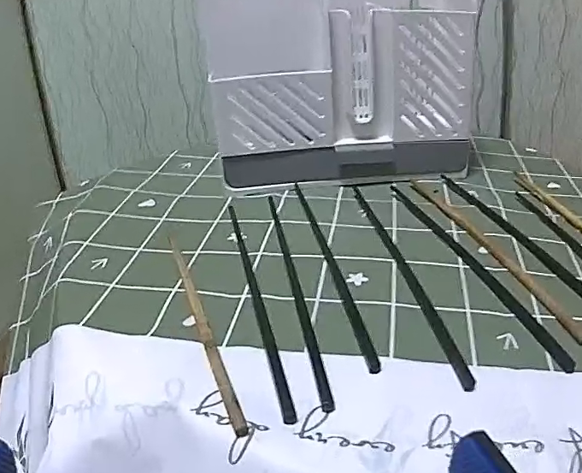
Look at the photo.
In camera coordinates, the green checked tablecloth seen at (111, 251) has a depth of 39.6cm.
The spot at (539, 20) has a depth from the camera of 76.6cm.
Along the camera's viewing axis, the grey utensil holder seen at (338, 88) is 44.4cm out.
